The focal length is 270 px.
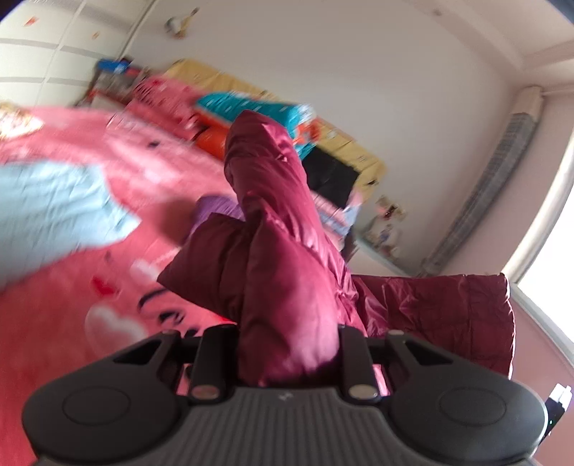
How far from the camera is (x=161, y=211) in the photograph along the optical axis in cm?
63.4

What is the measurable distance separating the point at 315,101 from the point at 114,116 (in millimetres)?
1347

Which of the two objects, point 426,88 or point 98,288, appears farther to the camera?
point 426,88

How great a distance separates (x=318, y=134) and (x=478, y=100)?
1.395 meters

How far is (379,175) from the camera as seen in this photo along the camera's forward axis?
1.738 m

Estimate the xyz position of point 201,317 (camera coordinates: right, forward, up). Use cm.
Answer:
(-14.5, 44.1, -11.3)

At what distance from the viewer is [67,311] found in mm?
267

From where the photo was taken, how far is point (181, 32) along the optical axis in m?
1.558

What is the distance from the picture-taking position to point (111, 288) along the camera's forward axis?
14.06 inches

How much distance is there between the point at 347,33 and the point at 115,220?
80.68 inches

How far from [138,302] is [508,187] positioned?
2.027 m

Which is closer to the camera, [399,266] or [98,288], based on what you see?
[98,288]

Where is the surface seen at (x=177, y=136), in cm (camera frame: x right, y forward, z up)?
(-63.6, 138.6, 68.1)

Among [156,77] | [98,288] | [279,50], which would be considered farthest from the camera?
[279,50]

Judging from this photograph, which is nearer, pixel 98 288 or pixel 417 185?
pixel 98 288

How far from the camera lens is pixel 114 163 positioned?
68.7 centimetres

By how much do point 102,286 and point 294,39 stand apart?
2.074m

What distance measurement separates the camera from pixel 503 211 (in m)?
1.282

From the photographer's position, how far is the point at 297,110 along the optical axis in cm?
117.3

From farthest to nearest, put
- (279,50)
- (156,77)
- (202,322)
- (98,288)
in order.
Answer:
(279,50) → (156,77) → (202,322) → (98,288)

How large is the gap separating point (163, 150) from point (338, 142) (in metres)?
1.152

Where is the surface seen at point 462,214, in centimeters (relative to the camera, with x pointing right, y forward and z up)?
(120.1, 152.1, 25.7)

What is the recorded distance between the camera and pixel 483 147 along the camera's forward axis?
156.9 cm
